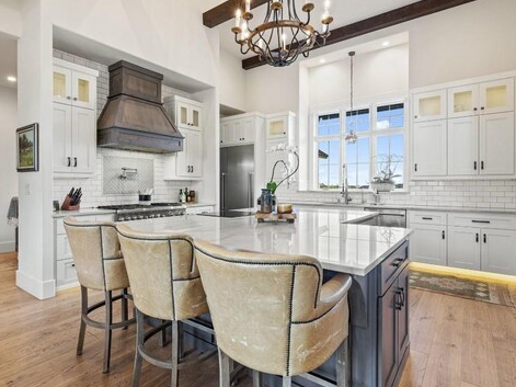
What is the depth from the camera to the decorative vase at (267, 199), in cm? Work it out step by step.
Edges: (266, 188), (266, 213)
Physical size across the line of sight ≈ 21.5 cm
Size in the image = 213 - 188 = 25 px
Focal length ≈ 310 px
Distance from the camera = focal length × physical size / size in the image = 310 × 21.5 / 25 = 266.6 cm
